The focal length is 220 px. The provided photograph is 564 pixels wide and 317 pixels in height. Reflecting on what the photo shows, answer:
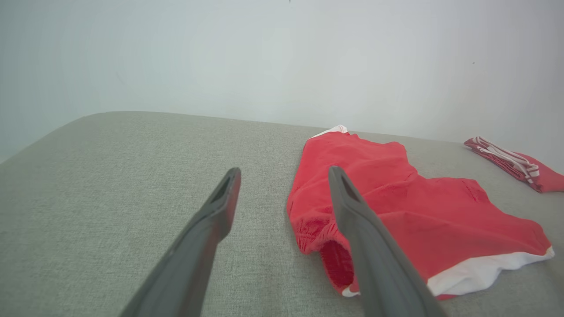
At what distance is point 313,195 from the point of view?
8.70 inches

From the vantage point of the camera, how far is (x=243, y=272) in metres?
0.18

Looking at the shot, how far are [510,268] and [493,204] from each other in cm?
13.5

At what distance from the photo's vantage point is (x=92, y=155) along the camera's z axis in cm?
28.4

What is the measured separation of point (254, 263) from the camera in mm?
190

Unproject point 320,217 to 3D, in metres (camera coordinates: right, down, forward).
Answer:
(0.033, 0.045, 0.188)

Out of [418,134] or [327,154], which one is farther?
[418,134]

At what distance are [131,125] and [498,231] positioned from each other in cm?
57.4

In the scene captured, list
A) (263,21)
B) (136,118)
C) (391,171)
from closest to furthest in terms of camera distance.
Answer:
(391,171), (136,118), (263,21)

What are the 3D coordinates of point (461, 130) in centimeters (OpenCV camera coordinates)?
(63.6, -13.1, 73.6)

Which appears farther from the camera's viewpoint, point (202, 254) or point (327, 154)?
point (327, 154)

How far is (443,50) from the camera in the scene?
0.59m

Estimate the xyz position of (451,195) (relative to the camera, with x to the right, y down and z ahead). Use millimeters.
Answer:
(250, 41, 308)

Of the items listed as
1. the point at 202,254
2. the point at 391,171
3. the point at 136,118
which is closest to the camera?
the point at 202,254

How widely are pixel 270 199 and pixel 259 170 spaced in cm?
5.6

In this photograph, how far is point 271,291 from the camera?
17.4cm

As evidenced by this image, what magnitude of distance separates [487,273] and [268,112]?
0.56m

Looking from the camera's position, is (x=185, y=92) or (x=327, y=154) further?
(x=185, y=92)

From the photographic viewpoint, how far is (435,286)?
0.612ft

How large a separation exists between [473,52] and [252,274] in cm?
84.0

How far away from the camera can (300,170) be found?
279 millimetres

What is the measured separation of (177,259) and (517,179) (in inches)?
24.59

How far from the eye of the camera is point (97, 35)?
48.0 centimetres
